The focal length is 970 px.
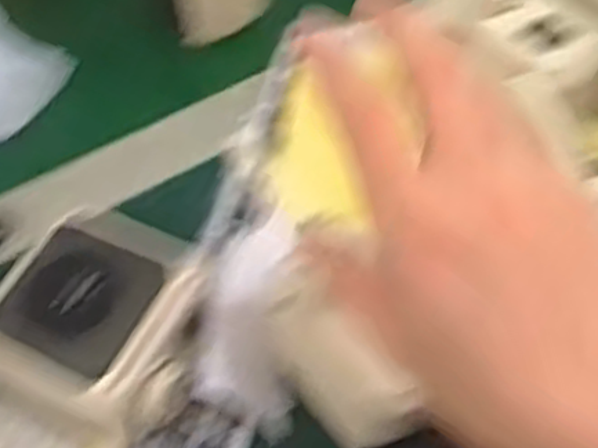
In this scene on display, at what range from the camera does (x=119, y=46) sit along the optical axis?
2.192 ft

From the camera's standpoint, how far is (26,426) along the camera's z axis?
1.572 ft

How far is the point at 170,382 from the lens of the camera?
17.42 inches

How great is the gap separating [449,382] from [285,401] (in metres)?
0.22

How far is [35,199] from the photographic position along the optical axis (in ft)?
1.78

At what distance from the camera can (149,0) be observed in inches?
26.38

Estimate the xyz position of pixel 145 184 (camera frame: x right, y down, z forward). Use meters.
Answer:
(-0.089, -0.023, 0.564)

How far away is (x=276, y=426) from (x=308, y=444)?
19 millimetres

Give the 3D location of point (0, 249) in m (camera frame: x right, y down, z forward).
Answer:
(-0.164, 0.014, 0.533)

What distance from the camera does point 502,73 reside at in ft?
1.50

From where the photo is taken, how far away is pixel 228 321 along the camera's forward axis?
0.46m

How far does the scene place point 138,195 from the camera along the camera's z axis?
0.56 meters

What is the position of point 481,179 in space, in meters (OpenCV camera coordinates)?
(0.050, -0.012, 0.266)

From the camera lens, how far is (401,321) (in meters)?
0.27

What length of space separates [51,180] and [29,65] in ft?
0.23
